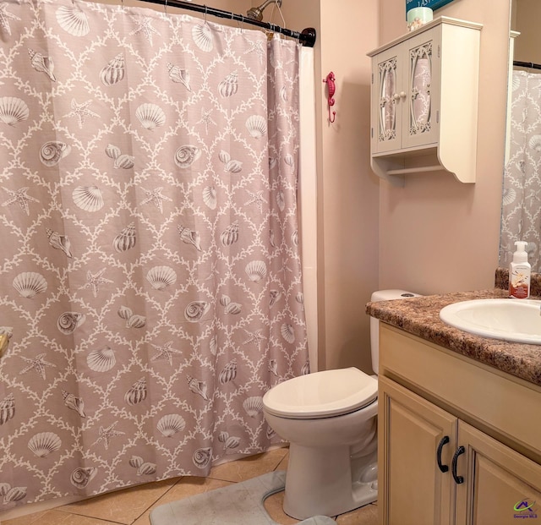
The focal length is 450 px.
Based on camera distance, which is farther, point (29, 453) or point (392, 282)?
point (392, 282)

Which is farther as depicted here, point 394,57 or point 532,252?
point 394,57

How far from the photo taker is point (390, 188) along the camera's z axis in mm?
2148

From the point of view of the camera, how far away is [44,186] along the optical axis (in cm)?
166

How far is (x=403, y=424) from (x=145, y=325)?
108 centimetres

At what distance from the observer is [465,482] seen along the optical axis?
1.06 meters

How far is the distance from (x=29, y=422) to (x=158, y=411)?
488 millimetres

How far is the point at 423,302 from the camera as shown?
54.2 inches

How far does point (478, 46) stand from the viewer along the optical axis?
1.60m

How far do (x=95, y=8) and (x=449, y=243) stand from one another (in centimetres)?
162

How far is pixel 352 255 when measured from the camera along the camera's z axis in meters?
2.19

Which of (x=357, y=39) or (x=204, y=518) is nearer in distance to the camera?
(x=204, y=518)

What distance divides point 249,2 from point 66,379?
2175 millimetres

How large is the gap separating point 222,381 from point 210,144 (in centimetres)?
105

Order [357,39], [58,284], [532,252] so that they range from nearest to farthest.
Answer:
1. [532,252]
2. [58,284]
3. [357,39]

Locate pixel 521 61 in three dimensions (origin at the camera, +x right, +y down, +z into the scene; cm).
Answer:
(82, -66, 147)

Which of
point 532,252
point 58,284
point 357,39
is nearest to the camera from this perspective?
point 532,252

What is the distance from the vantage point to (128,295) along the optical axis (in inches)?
71.2

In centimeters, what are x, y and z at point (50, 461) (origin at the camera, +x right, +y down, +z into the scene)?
(-88, 79, 179)

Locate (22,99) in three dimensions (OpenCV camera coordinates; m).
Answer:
(-0.89, -0.58, 1.60)

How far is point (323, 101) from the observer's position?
205cm

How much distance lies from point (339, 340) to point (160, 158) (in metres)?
1.19

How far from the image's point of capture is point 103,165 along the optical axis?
1.71 metres
